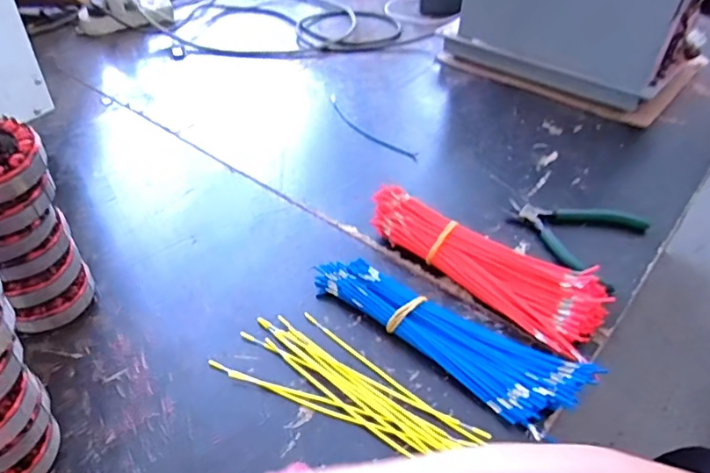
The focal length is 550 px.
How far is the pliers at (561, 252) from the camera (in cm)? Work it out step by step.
Edges: (508, 218), (645, 233)
True size parallel to the image plane: about 15.3 cm
Size in the image = sqrt((645 - 508)^2 + (233 - 218)^2) = 138 px
Distance = focal length * true size / size in the image = 550 * 15.3 / 138 = 61.0 cm
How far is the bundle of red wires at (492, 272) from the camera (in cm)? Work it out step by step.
Edges: (372, 197), (607, 315)
True size parallel to the image plane: about 27.0 cm
Size in the image = sqrt((607 - 372)^2 + (315 - 197)^2) = 263 px
Distance = focal length * true size / size in the image = 550 * 27.0 / 263 = 56.5 cm
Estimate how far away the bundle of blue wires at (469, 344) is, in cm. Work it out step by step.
Edges: (315, 284), (577, 402)
True size parallel to the image plane: about 26.7 cm
Size in the image = sqrt((577 - 315)^2 + (402 - 284)^2) = 287 px
Distance = focal length * true size / size in the image = 550 * 26.7 / 287 = 51.2 cm
